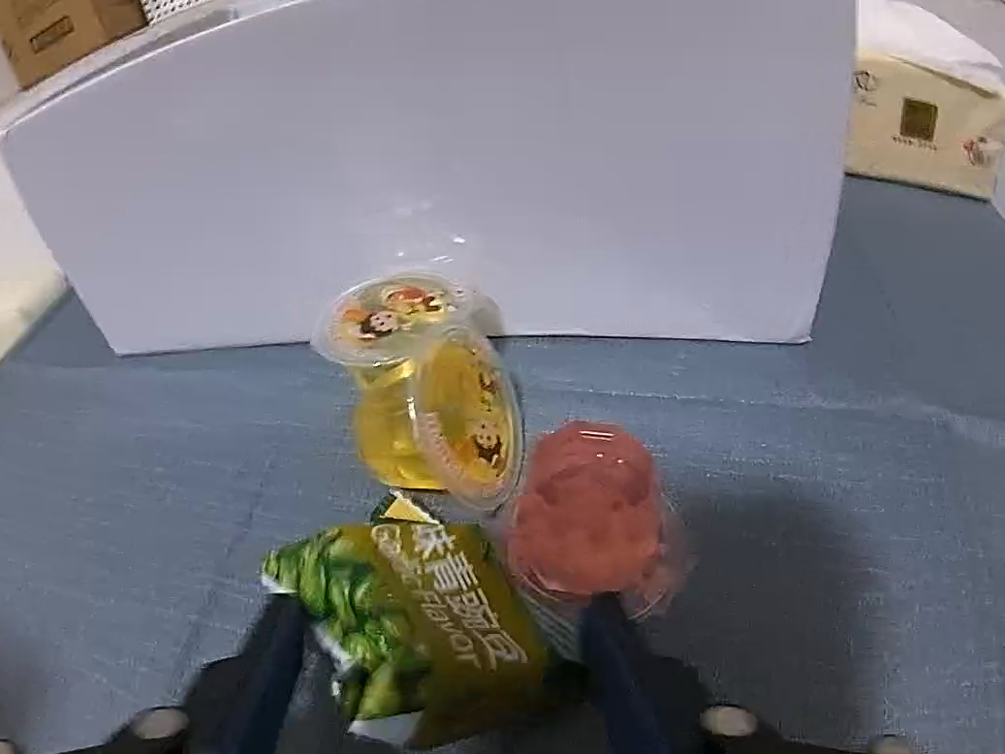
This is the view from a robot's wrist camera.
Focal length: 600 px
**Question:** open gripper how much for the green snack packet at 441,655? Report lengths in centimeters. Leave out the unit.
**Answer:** 3.6

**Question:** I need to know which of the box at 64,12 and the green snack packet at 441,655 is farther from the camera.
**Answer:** box

